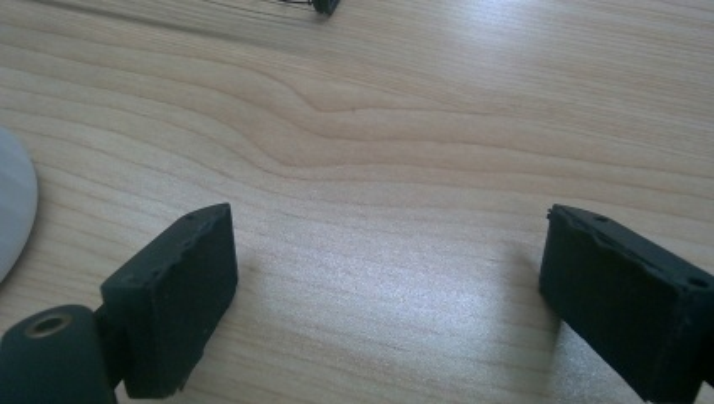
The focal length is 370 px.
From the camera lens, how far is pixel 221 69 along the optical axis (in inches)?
5.52

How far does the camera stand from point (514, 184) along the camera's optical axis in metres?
0.117

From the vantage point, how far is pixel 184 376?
0.067 metres

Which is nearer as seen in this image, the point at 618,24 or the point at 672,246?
the point at 672,246

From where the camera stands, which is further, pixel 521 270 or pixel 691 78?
pixel 691 78

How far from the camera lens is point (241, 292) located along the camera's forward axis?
101 millimetres

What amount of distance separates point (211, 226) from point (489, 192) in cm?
8.2

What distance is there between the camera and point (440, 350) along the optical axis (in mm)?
94

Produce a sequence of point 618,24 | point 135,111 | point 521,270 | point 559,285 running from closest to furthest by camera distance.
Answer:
1. point 559,285
2. point 521,270
3. point 135,111
4. point 618,24

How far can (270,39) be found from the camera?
0.148 meters

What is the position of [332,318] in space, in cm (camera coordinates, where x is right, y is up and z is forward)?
(-0.6, -3.1, 9.8)

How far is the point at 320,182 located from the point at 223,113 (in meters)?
0.046

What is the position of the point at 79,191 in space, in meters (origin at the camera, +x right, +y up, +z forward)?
(-0.088, 0.003, 0.115)

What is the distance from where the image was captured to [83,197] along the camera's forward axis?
11.4 cm

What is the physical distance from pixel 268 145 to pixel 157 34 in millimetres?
77

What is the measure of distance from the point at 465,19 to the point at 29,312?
180 millimetres

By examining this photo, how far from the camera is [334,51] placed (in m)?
0.144

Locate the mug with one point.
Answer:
(14, 209)
